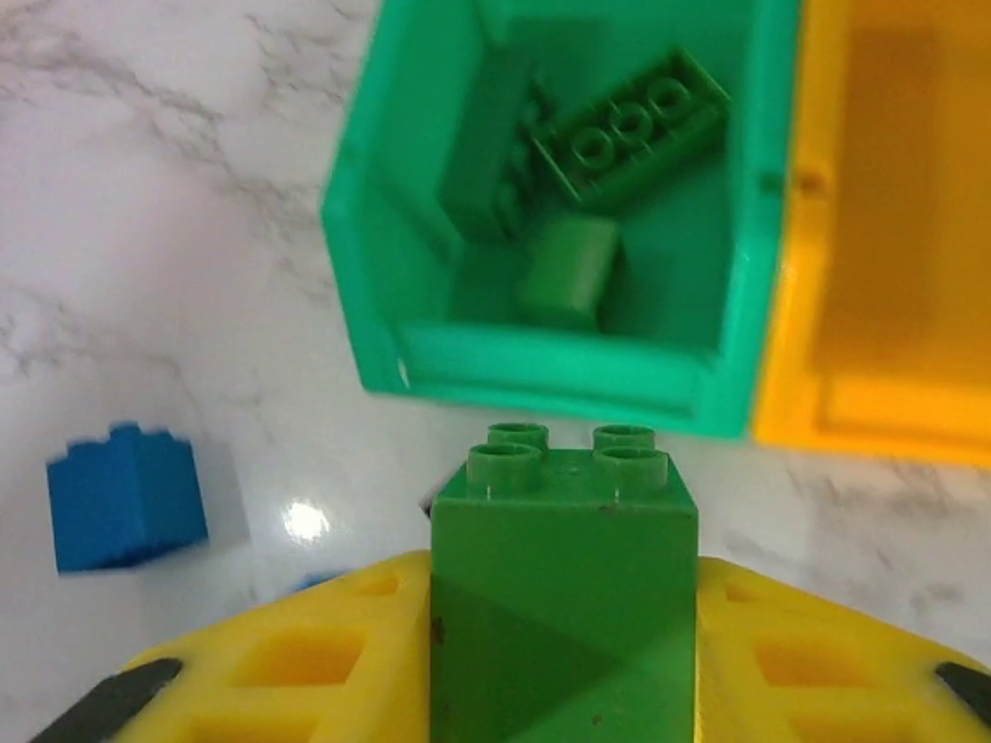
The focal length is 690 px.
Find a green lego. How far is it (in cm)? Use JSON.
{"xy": [563, 616], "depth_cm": 8.1}
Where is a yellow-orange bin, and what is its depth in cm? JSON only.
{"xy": [944, 324], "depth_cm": 22.3}
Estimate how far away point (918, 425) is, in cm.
18.4
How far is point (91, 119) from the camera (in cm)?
30.7
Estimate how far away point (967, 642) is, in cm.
20.1
